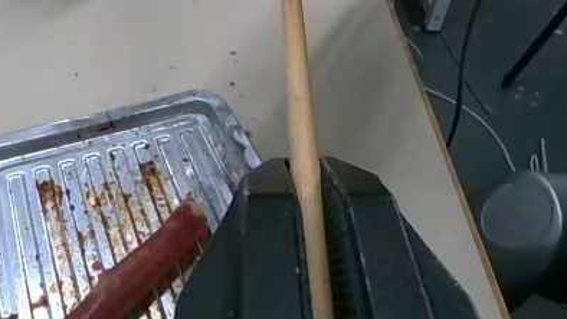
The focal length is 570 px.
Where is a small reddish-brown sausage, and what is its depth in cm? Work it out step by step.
Location: (123, 285)
Endpoints: (101, 277), (133, 308)
Apparent span = sqrt((133 - 101)^2 + (308 - 277)^2) = 45 px
Physical span ≈ 1.8 cm
Depth = focal length * physical span / apparent span = 570 * 1.8 / 45 = 22.8 cm
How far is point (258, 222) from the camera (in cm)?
7.1
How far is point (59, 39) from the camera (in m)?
0.359
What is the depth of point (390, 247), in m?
0.069
